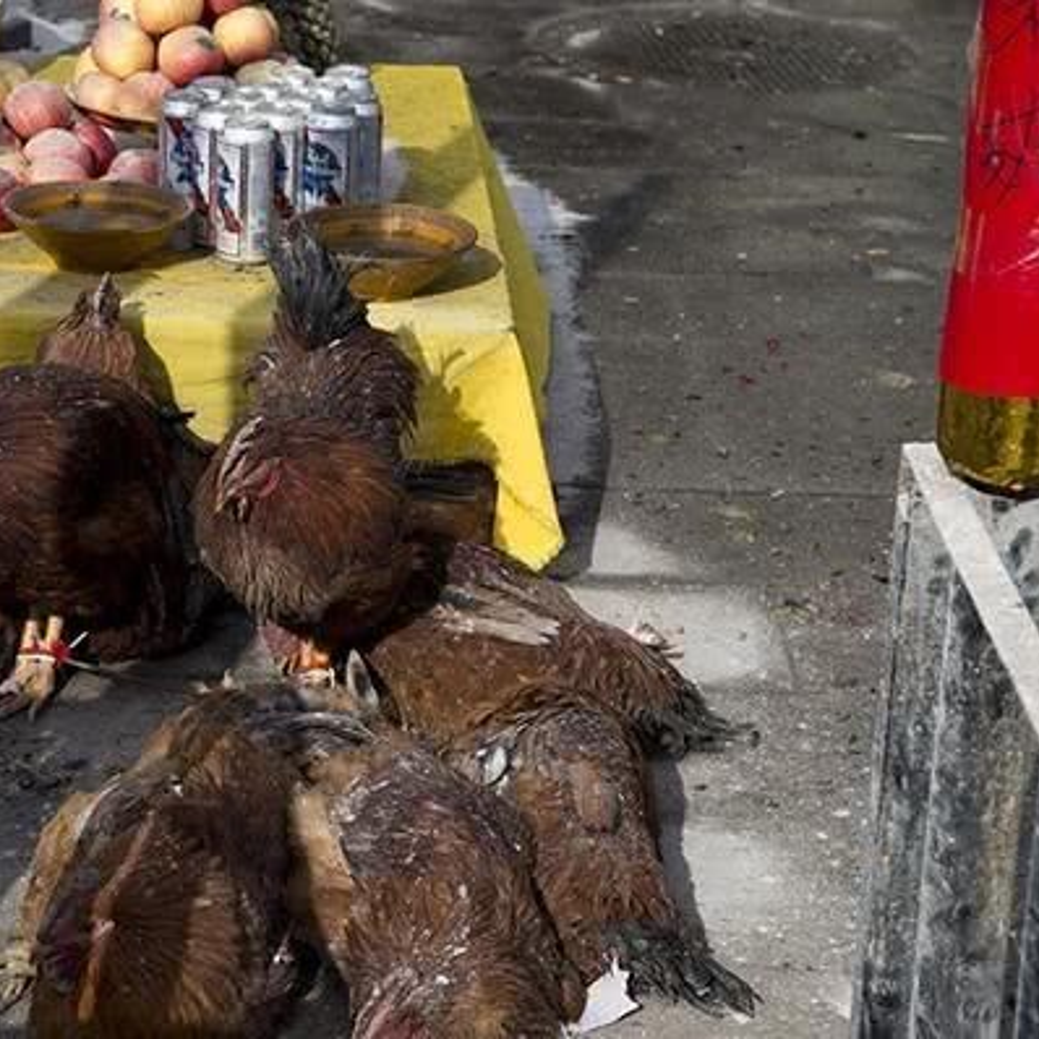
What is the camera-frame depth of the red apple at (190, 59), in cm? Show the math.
Edges: (157, 68), (220, 47)
Actual size across the view ≈ 18.8 cm
Apparent size = √((220 - 157)² + (68 - 47)²) = 66 px
Focal length ≈ 2640 px
Depth = focal length × actual size / apparent size = 2640 × 18.8 / 66 = 752.0 cm
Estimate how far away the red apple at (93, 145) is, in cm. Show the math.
Edges: (78, 120), (106, 172)
Actual size across the view ≈ 16.1 cm
Apparent size = √((106 - 78)² + (172 - 120)²) = 59 px
Depth = focal length × actual size / apparent size = 2640 × 16.1 / 59 = 720.4 cm
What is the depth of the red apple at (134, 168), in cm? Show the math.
Edges: (102, 176), (158, 181)
Actual size across the view ≈ 15.0 cm
Apparent size = √((158 - 102)² + (181 - 176)²) = 56 px
Depth = focal length × actual size / apparent size = 2640 × 15.0 / 56 = 707.1 cm
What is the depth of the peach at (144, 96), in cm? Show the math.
Edges: (117, 88), (174, 87)
Actual size across the view ≈ 16.0 cm
Apparent size = √((174 - 117)² + (88 - 87)²) = 57 px
Depth = focal length × actual size / apparent size = 2640 × 16.0 / 57 = 741.1 cm
